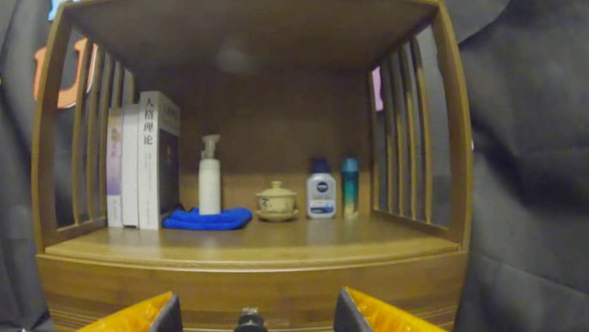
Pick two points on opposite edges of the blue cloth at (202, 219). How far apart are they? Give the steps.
True span ≈ 15.2 cm
Edge pixels: (163, 220), (249, 218)
Span in pixels = √((249 - 163)² + (220 - 218)²) = 86 px
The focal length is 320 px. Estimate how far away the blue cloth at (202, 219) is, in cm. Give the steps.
Depth = focal length × true span / span in pixels = 320 × 15.2 / 86 = 56.6 cm
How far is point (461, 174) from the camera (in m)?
0.35
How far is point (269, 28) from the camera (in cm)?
49.2
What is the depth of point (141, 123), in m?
0.53
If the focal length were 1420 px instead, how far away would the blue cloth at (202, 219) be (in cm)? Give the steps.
Depth = focal length × true span / span in pixels = 1420 × 15.2 / 86 = 251.0 cm
